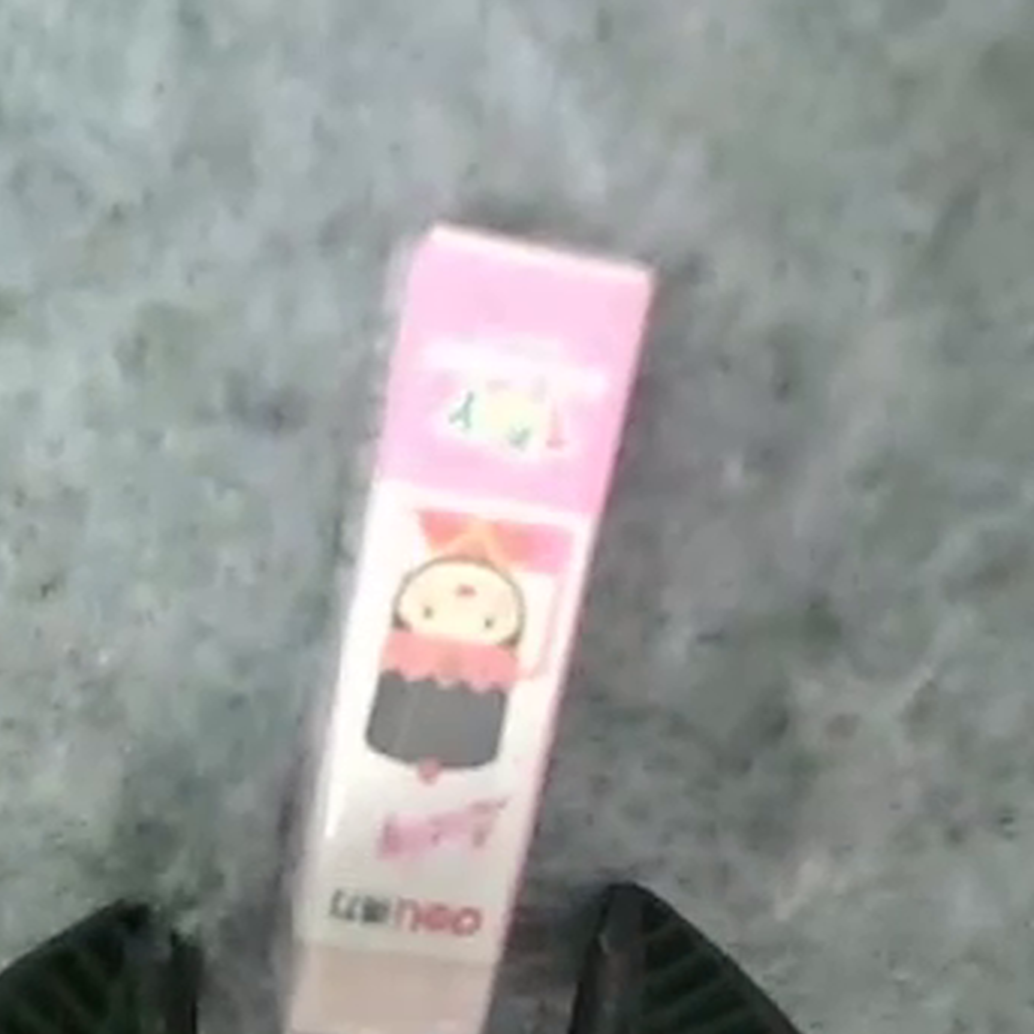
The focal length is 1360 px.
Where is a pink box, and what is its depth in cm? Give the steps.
Location: (517, 357)
Endpoints: (343, 627), (564, 671)
Size in pixels = √((564 - 343)² + (671 - 627)²) = 225 px
True size ≈ 1.8 cm
Depth = focal length · true size / size in pixels = 1360 · 1.8 / 225 = 10.9 cm
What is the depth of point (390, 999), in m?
0.118
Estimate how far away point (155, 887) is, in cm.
12.0
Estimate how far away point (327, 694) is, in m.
0.114
